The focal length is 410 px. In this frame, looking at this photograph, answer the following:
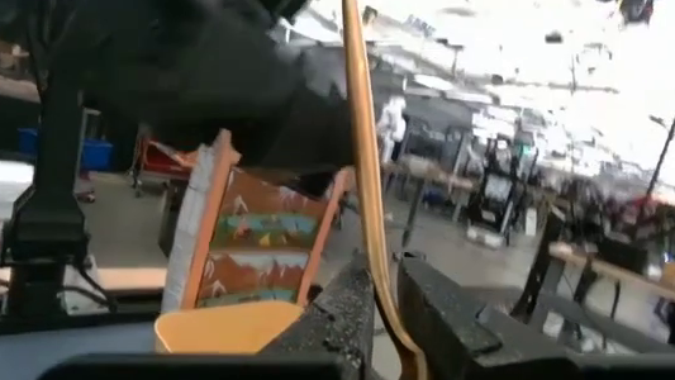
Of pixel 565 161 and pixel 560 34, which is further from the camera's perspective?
pixel 565 161

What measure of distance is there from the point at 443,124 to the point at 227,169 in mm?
5039

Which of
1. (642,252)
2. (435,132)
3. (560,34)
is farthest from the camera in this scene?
(435,132)

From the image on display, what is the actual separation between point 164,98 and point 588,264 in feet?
8.635

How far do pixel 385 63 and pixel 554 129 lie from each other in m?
2.143

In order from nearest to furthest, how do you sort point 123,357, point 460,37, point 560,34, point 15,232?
point 123,357 → point 15,232 → point 560,34 → point 460,37

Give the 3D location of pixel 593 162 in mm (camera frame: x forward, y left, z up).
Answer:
(4494, -2843, 302)

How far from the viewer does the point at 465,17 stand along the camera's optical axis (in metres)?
4.418

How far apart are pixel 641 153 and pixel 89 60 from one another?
5239 mm

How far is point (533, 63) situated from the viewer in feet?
14.796

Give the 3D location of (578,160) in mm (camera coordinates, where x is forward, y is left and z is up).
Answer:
(4595, -2730, 337)

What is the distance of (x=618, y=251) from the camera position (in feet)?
7.381

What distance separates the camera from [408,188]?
4.695 metres

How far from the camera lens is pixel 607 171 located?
4401 mm

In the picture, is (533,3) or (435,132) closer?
(533,3)

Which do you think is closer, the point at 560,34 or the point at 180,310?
the point at 180,310

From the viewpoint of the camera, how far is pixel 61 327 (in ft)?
1.670

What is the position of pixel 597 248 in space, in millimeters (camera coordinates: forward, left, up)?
(2356, -1520, -345)

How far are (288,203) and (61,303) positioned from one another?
0.314m

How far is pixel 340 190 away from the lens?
58.8 cm

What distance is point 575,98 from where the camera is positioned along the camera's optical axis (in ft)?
14.717

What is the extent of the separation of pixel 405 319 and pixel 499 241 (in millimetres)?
5640

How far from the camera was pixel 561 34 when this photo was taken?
13.341ft
